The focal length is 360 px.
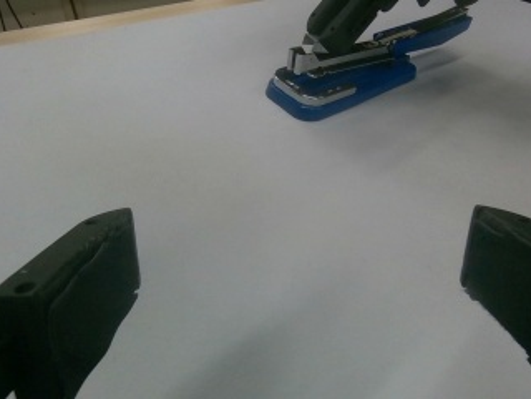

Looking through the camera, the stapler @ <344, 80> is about 27.5 cm away.
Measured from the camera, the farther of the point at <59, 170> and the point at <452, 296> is the point at <59, 170>.
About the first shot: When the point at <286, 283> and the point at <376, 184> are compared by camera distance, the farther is the point at <376, 184>.
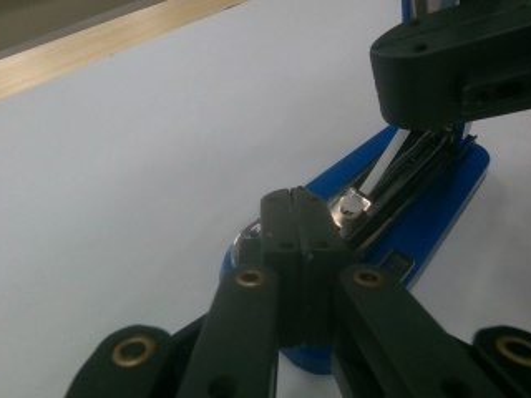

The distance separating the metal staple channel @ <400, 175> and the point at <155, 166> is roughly 11.3 cm.
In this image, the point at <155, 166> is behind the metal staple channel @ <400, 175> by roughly 4.1 cm.
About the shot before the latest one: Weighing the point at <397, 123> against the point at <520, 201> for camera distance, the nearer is the point at <520, 201>.
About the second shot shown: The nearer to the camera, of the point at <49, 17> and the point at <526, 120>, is the point at <526, 120>.
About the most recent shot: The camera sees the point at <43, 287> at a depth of 13.4 cm.
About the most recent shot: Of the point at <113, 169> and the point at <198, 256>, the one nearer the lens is the point at <198, 256>.
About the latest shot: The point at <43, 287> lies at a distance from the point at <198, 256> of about 5.9 cm.
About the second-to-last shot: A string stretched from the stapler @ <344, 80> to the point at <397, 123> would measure 5.2 cm.
